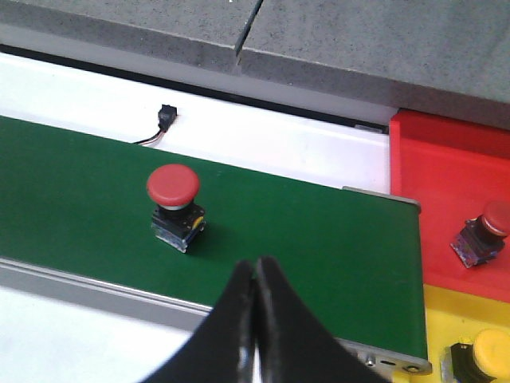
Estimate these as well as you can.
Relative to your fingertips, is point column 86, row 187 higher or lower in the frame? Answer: higher
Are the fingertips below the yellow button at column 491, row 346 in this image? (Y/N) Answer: N
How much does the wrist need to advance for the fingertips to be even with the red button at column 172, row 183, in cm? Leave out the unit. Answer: 17.4
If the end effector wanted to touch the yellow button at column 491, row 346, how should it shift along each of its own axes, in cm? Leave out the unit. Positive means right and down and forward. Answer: 17.7, 15.2, 14.1
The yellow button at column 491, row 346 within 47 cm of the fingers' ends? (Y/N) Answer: Y
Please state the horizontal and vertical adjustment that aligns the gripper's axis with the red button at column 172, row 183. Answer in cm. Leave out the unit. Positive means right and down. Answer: -6.4, 3.3
